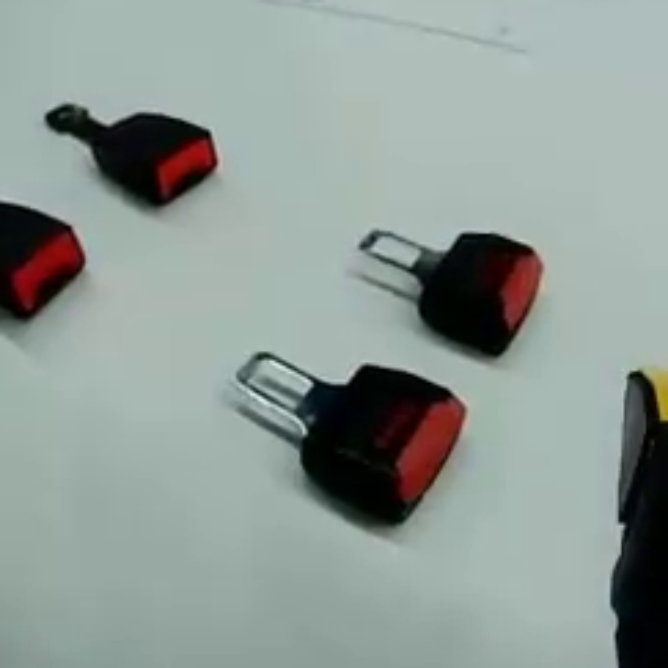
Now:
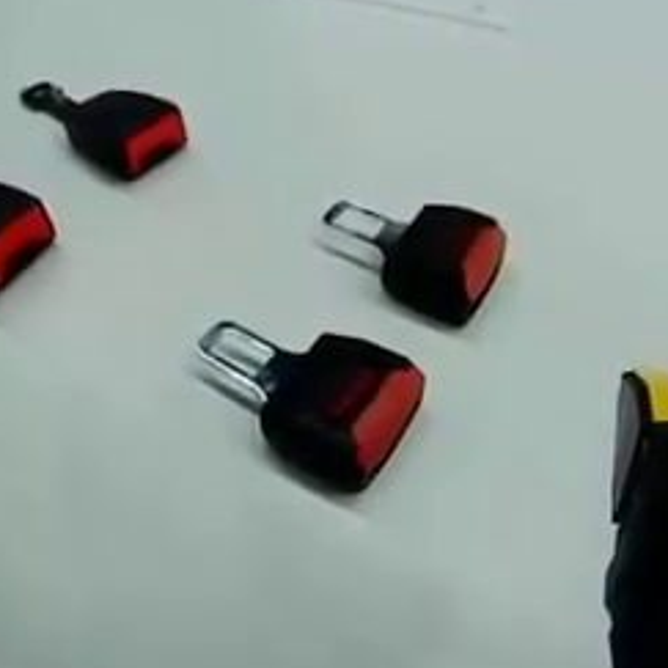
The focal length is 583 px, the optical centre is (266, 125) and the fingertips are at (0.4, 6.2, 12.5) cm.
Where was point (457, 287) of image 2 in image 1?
[495, 316]
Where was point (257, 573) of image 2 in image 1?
[295, 603]
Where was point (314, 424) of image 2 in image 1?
[357, 457]
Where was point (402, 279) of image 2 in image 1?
[439, 308]
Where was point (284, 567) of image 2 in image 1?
[323, 598]
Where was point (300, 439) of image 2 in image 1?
[342, 471]
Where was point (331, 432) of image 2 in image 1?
[374, 465]
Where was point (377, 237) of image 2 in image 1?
[414, 266]
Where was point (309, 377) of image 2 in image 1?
[350, 409]
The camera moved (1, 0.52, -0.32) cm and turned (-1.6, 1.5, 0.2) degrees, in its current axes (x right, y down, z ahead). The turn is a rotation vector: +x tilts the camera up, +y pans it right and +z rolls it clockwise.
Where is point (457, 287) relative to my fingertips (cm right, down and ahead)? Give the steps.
Same point in image 1: (495, 316)
Lens distortion: too large to triangulate
Depth by eye ≈ 23.4 cm
Right of the camera ≈ 8.2 cm
Down from the camera ≈ 7.0 cm
Offset = (right, down, depth) - fingertips = (8.2, 7.0, 23.4) - (0.4, 6.2, 12.5) = (7.8, 0.8, 10.9) cm
Is that point where the fingertips would close? no
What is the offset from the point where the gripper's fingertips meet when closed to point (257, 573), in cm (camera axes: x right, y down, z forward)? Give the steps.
Same point in image 1: (295, 603)
Lens distortion: too large to triangulate
Depth by eye ≈ 15.3 cm
Right of the camera ≈ -0.3 cm
Down from the camera ≈ 15.1 cm
Offset = (right, down, depth) - fingertips = (-0.3, 15.1, 15.3) - (0.4, 6.2, 12.5) = (-0.7, 8.9, 2.8) cm
Is that point where the fingertips would close? no
